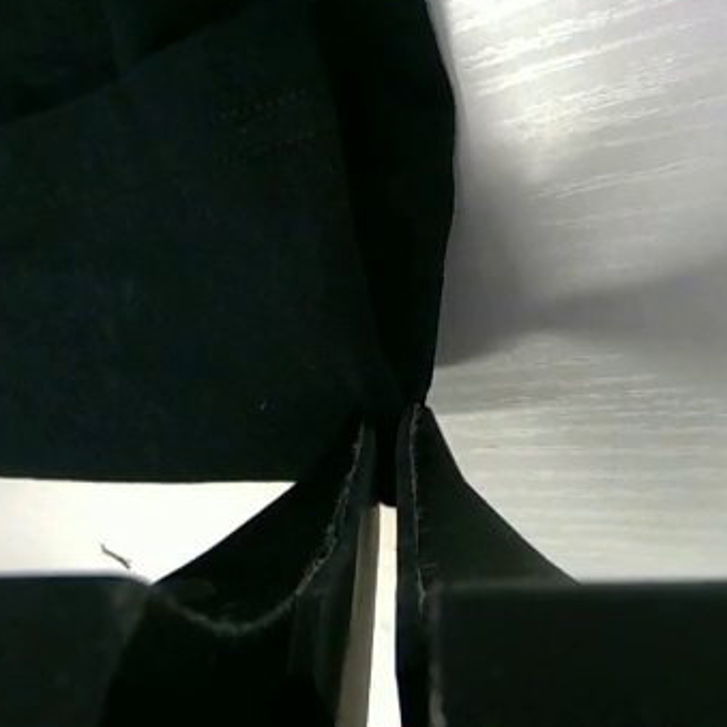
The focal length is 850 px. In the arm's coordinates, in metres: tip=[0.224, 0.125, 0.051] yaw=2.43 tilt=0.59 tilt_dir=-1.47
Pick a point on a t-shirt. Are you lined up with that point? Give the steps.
T-shirt: pixel (78, 183)
Going straight down, the gripper lands at: (459, 350)
Offset right in the image ≈ -0.090 m
Offset up in the image ≈ 0.026 m
Image right, in the arm's axes = (cos(yaw), sin(yaw)) = (cos(2.43), sin(2.43)) = (-0.757, 0.653)
Image up, in the arm's axes = (-sin(yaw), cos(yaw)) = (-0.653, -0.757)
Move = offset right * image right + offset up * image up = -0.090 * (-0.757, 0.653) + 0.026 * (-0.653, -0.757) = (0.051, -0.078) m
Target = tip + move = (0.224, 0.125) + (0.051, -0.078) = (0.275, 0.047) m
Distance to move = sqrt(0.051^2 + (-0.078)^2) = 0.093 m
Lined up (within 0.02 m)? 0.093 >= 0.02, so no
